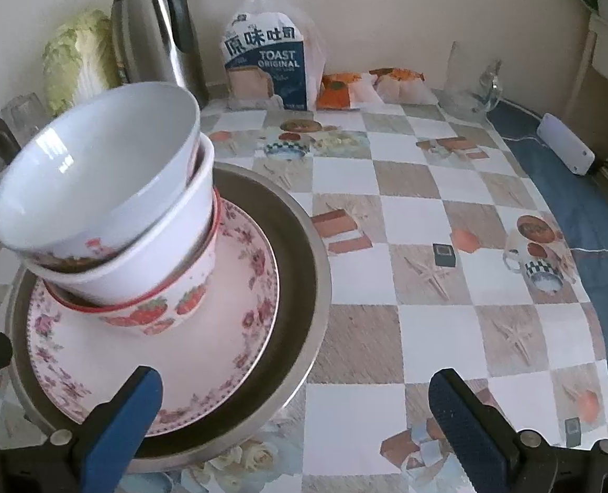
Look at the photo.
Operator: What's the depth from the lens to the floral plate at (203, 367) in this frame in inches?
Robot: 6.9in
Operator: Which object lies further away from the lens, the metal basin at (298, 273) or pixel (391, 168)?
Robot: Pixel (391, 168)
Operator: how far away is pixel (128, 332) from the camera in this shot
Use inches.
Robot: 7.3in
